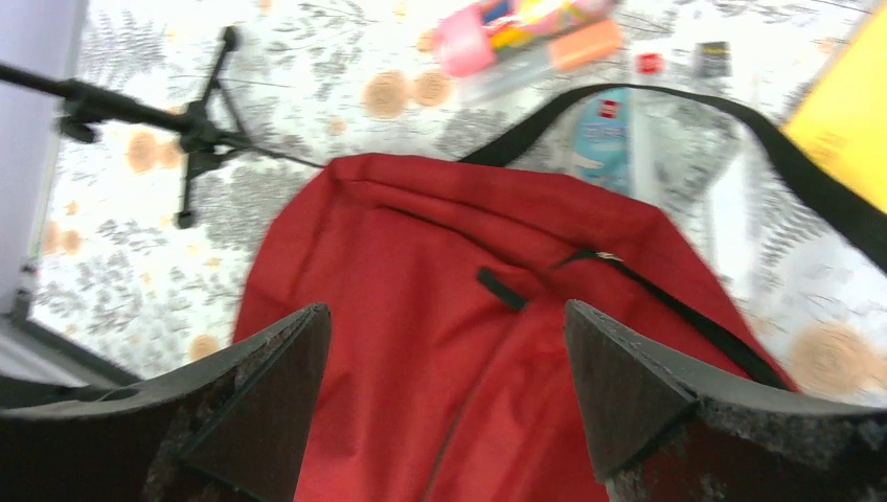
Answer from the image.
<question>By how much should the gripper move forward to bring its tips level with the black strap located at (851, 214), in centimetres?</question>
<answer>Roughly 11 cm ahead of the tips.</answer>
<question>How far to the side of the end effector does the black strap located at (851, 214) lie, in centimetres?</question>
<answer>24 cm right, roughly.</answer>
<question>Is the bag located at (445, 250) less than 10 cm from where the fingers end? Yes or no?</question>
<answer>No</answer>
